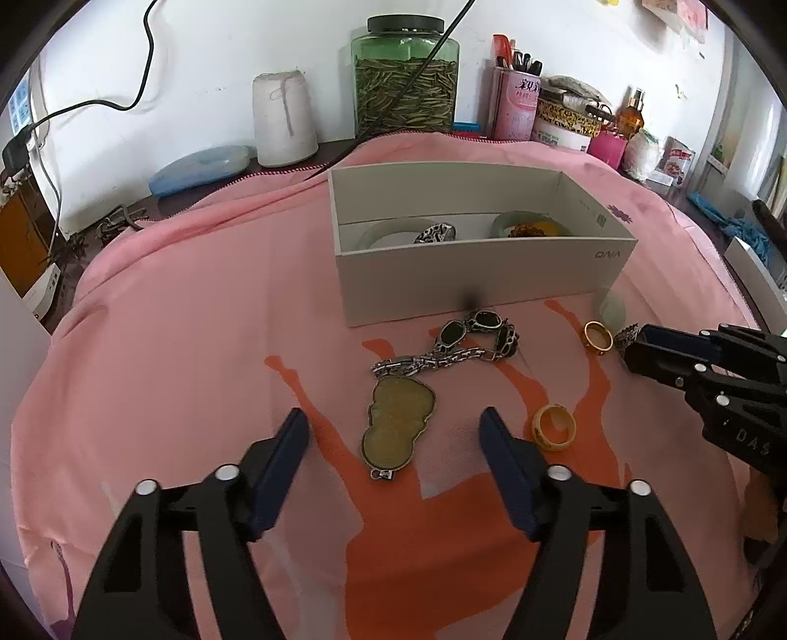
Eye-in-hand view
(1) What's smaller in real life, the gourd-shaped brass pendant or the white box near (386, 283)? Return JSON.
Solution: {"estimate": "gourd-shaped brass pendant"}
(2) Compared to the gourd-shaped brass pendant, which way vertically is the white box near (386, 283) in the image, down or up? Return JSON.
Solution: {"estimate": "up"}
